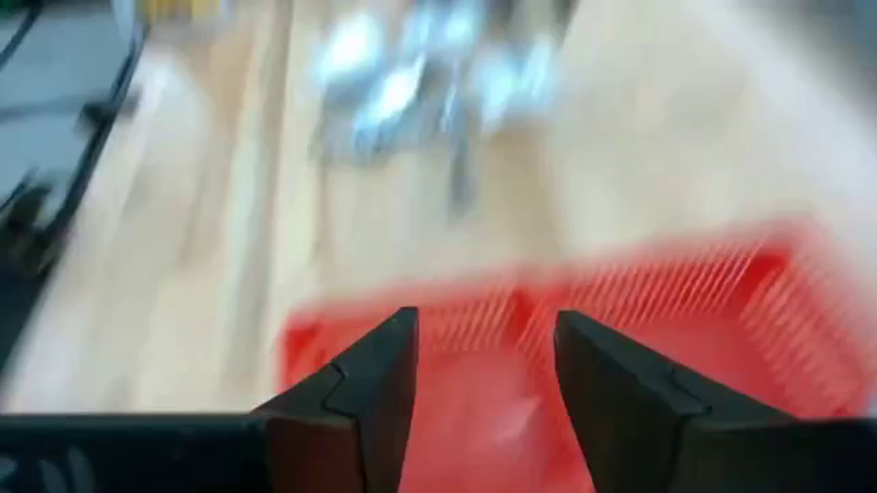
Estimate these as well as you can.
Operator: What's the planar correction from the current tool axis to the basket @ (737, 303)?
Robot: 18.4 cm to the right, 7.9 cm down.
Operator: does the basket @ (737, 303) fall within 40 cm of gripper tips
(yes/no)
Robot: Yes.
